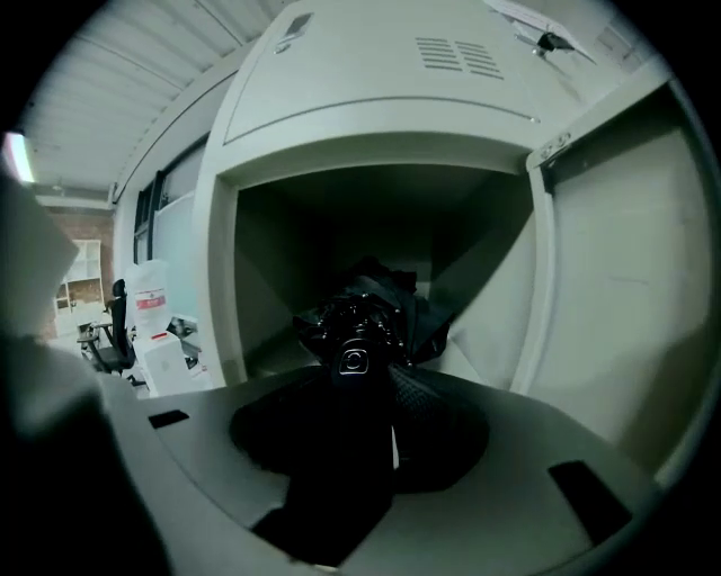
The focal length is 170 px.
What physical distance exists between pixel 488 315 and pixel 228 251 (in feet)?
0.918

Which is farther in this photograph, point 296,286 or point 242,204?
point 296,286

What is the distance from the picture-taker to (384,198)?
0.912 ft

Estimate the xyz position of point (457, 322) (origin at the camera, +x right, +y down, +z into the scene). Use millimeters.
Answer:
(162, 61, 260)

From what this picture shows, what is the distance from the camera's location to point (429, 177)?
0.189 metres

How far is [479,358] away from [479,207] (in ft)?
0.641

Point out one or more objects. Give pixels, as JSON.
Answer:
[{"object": "umbrella", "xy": [367, 307]}]

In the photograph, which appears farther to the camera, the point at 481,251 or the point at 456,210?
the point at 456,210

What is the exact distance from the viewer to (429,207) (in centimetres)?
29.7

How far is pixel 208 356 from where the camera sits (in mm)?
128

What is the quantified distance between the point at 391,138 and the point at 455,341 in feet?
0.956

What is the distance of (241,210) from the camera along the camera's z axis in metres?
0.172

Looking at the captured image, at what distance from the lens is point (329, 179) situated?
0.693 ft

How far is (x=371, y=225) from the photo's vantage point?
483 millimetres

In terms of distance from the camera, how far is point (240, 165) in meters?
0.103

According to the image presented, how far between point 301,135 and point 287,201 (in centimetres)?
20.5

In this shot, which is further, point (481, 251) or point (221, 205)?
point (481, 251)

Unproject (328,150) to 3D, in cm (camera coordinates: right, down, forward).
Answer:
(-2.3, -9.4, 9.8)
